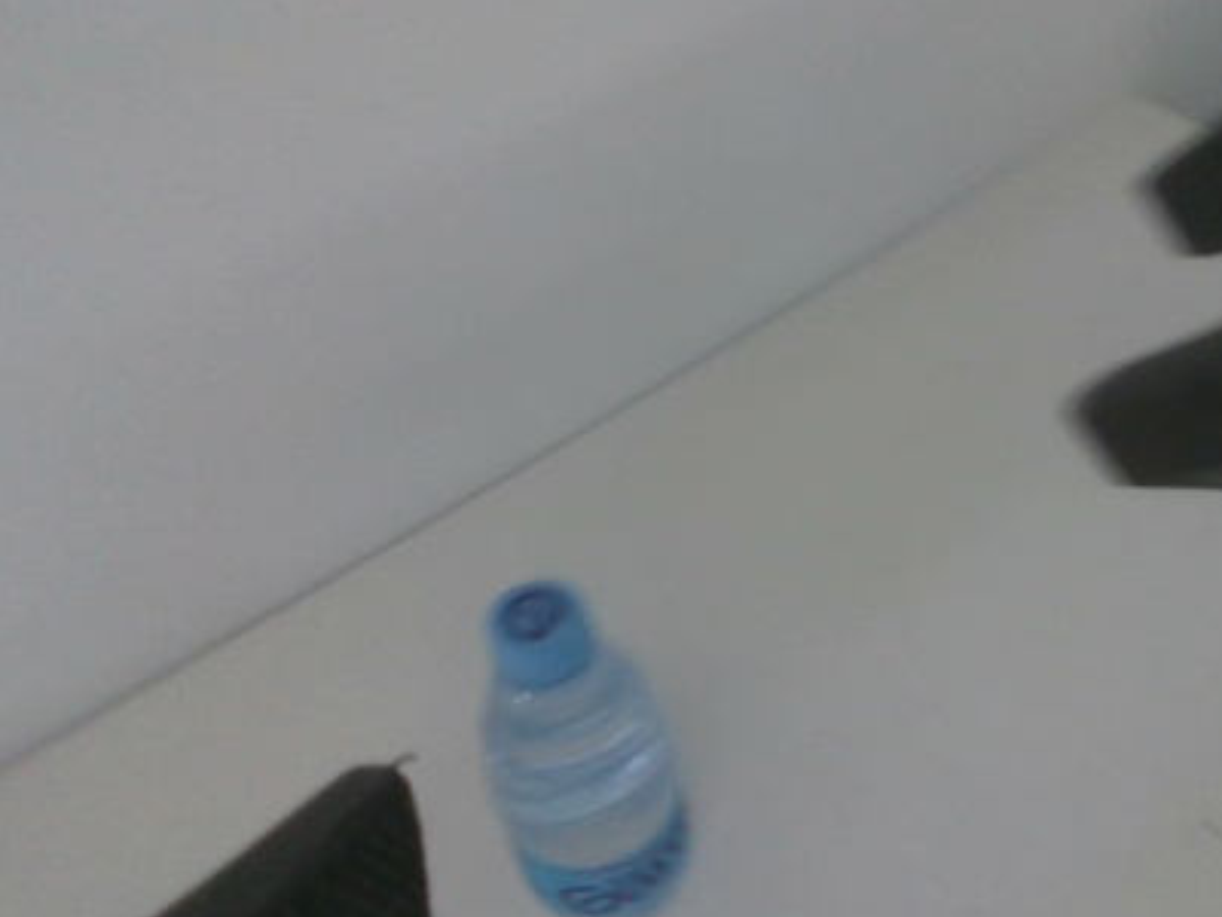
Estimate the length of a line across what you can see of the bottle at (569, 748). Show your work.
Physical size ≈ 6.2 cm
Endpoints: (487, 763), (668, 731)
Apparent size = √((668 - 487)² + (763 - 731)²) = 184 px
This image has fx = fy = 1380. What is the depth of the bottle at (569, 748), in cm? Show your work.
Depth = focal length × physical size / apparent size = 1380 × 6.2 / 184 = 46.5 cm
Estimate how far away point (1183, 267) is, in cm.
76.8
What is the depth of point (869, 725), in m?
0.589
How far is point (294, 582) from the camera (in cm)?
62.0
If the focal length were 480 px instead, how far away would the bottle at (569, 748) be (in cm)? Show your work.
Depth = focal length × physical size / apparent size = 480 × 6.2 / 184 = 16.2 cm
